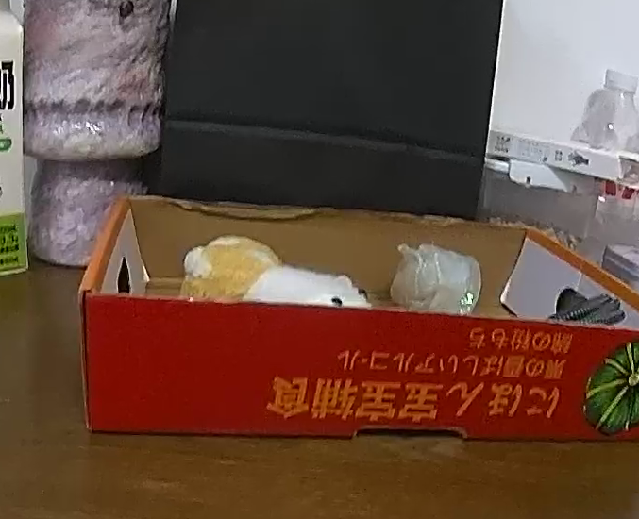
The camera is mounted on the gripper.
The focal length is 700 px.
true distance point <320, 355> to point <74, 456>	0.12 m.
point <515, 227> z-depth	0.57 m.
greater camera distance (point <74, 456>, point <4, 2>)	Point <4, 2>.
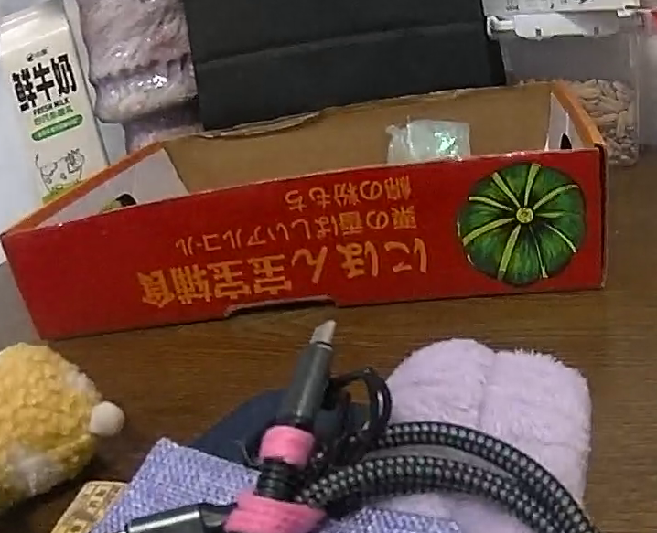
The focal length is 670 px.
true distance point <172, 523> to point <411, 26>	0.46 m.
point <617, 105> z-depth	0.49 m.
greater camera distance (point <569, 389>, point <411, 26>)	Point <411, 26>.
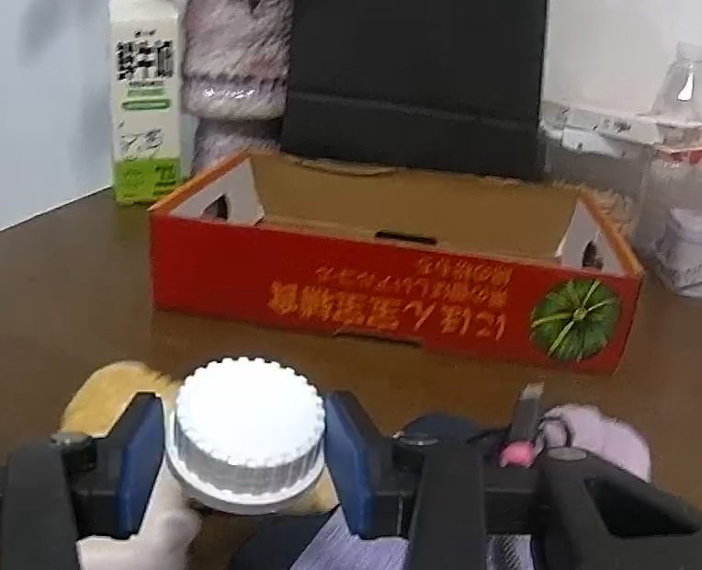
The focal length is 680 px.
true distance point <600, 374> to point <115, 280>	0.37 m.
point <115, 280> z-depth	0.51 m.
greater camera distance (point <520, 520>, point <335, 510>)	Point <335, 510>.
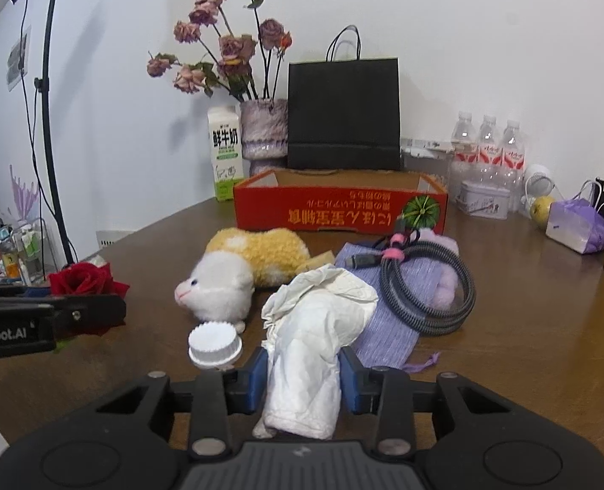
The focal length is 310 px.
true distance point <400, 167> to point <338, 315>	0.58 m.
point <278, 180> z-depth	0.70 m.
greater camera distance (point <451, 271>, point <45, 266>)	Point <45, 266>.
